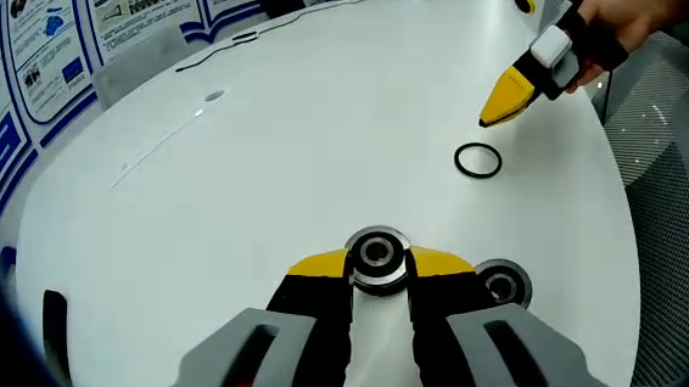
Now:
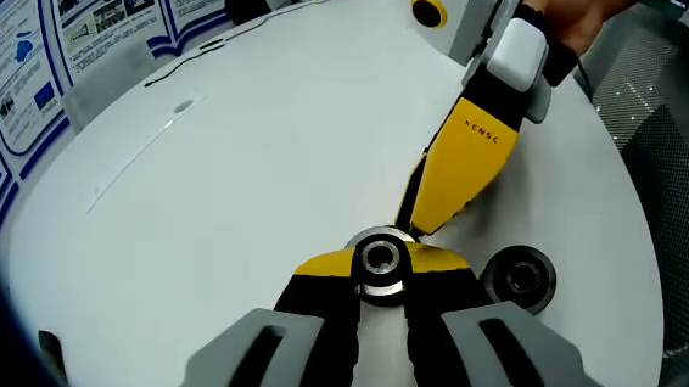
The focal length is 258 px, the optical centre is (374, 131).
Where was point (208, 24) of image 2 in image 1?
[242, 14]
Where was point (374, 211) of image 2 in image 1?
[376, 212]
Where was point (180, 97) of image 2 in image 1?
[211, 87]
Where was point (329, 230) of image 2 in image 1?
[337, 224]
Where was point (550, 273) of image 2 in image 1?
[527, 288]
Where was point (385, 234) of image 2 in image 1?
[383, 232]
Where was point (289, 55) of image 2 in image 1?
[319, 55]
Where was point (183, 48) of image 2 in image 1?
[216, 34]
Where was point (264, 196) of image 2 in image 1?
[284, 188]
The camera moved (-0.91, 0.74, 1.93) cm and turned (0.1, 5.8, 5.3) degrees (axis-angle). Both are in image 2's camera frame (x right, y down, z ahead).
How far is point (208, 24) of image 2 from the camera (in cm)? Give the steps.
In image 1: (242, 14)
Lens distortion: too large to triangulate
Depth ≈ 187.1 cm
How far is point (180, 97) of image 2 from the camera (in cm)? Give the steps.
In image 1: (211, 87)
Lens distortion: too large to triangulate
Depth ≈ 39.0 cm
